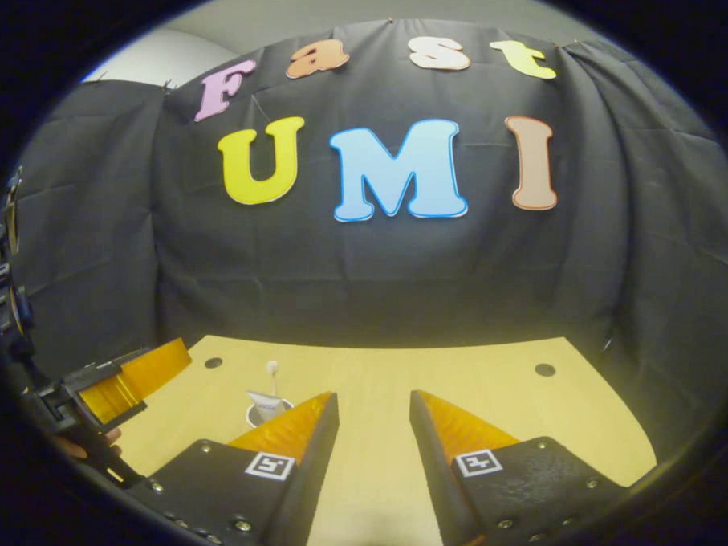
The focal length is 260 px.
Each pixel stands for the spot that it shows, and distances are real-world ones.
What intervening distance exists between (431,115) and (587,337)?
3.041 ft

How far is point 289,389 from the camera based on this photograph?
0.493 meters

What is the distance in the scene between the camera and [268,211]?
0.749 metres

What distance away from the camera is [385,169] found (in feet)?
2.107

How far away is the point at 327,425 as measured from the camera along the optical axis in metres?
0.105

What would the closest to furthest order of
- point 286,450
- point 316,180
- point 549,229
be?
point 286,450, point 549,229, point 316,180

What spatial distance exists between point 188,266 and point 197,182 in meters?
0.359

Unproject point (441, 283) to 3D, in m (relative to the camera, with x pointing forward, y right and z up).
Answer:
(0.672, 0.207, -0.032)

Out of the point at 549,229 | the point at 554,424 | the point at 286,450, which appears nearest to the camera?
the point at 286,450

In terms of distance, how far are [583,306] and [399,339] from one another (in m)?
0.604

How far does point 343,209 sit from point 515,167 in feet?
1.624

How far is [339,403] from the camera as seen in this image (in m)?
0.453

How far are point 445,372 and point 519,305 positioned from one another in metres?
0.326

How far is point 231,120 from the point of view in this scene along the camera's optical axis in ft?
2.272

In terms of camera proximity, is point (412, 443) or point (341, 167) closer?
point (412, 443)

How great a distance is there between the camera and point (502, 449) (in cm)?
6.2

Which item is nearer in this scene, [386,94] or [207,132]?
[386,94]

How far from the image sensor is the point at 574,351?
481mm

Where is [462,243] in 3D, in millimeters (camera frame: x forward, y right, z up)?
(629, 255, 88)

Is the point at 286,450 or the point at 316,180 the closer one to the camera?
the point at 286,450

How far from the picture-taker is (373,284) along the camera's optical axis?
0.716m

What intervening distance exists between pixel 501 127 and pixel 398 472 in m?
0.903

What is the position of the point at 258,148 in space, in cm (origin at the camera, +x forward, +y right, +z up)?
(71.2, -35.4, 46.9)
